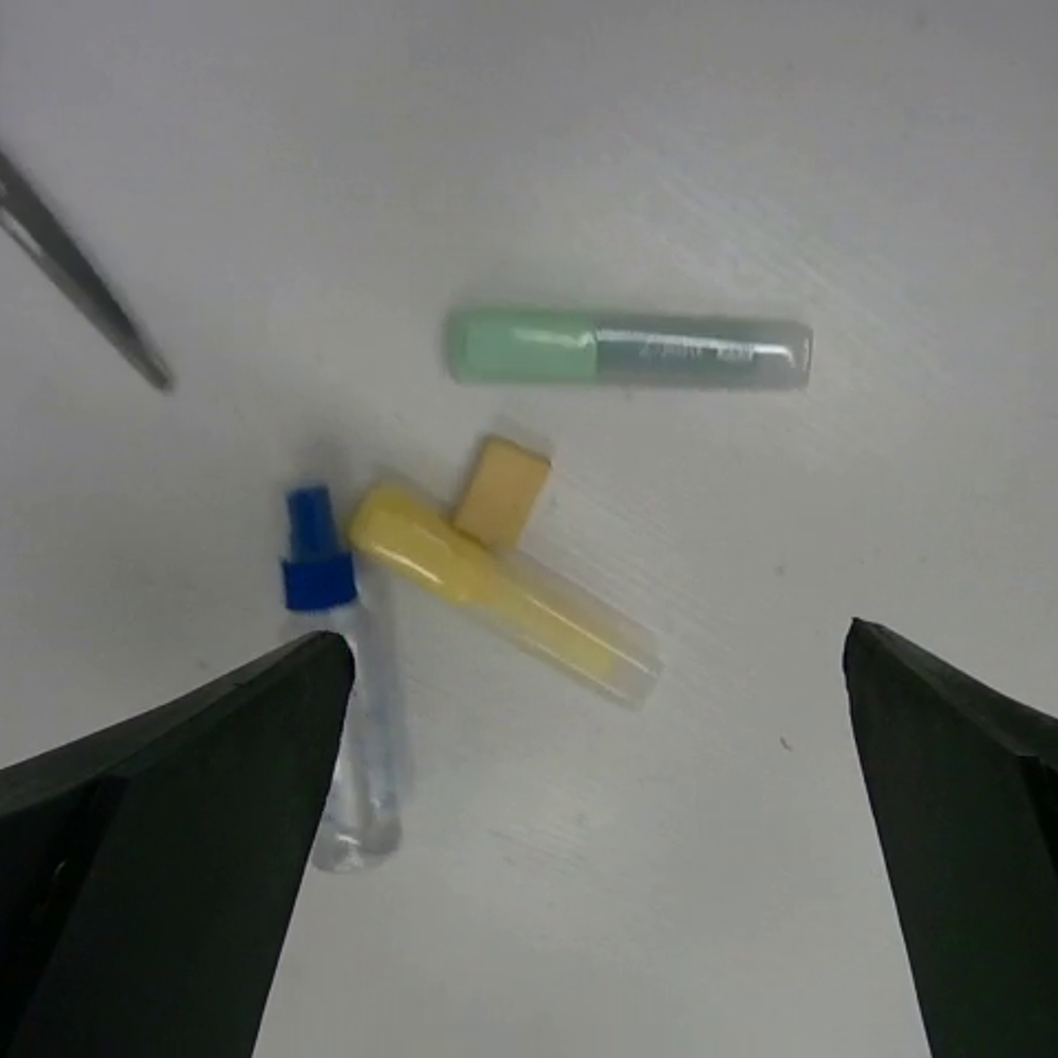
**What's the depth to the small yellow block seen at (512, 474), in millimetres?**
The camera is 285 millimetres from the small yellow block seen at (512, 474).

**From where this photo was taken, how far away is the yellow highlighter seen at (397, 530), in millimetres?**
Looks like 279 millimetres.

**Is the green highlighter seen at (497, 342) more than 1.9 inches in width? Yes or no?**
no

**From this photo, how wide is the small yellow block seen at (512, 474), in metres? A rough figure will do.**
Best guess: 0.02 metres.

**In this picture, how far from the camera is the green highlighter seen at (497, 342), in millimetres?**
272 millimetres.

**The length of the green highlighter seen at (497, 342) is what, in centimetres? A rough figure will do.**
About 12 centimetres, I think.

